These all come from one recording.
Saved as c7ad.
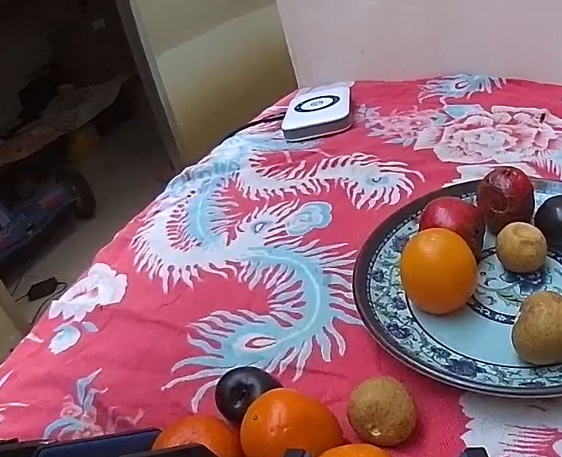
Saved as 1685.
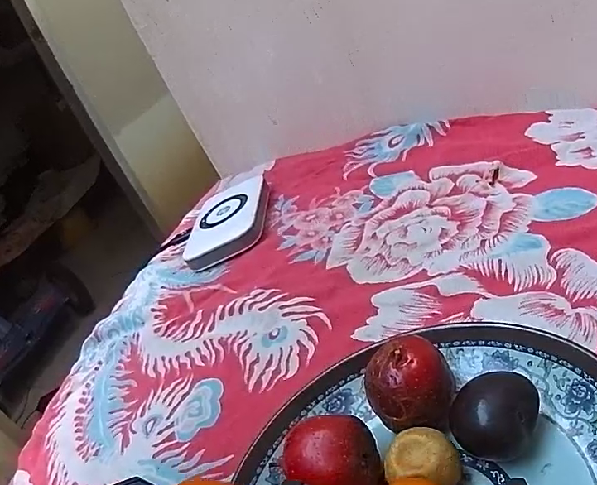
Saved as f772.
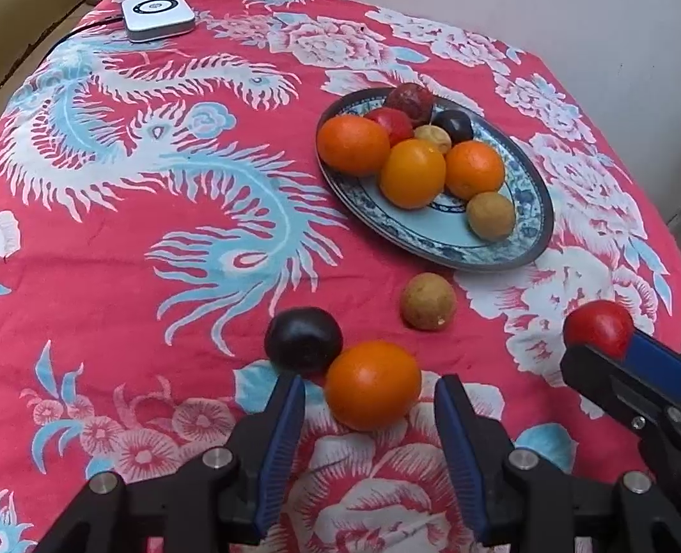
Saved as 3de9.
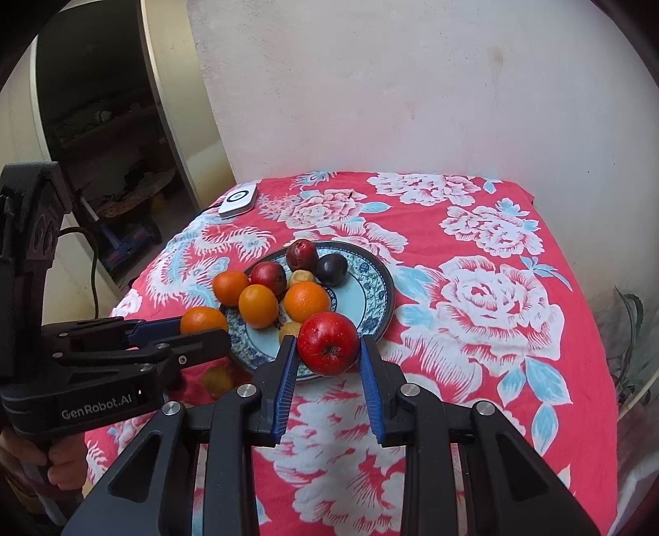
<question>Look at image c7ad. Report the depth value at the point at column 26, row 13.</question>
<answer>289.2 cm.</answer>
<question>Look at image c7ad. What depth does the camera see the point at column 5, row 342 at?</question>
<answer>108.8 cm.</answer>
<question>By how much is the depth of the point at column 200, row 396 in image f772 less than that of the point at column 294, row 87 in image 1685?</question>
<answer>27.8 cm.</answer>
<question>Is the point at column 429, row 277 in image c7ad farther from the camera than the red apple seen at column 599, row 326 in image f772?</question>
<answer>Yes.</answer>
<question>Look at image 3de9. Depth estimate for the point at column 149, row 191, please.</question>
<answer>212.3 cm.</answer>
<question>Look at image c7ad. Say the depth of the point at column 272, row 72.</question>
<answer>184.7 cm.</answer>
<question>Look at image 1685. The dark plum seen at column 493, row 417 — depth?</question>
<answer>13.2 cm.</answer>
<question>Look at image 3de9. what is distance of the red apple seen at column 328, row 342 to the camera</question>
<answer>10.6 cm.</answer>
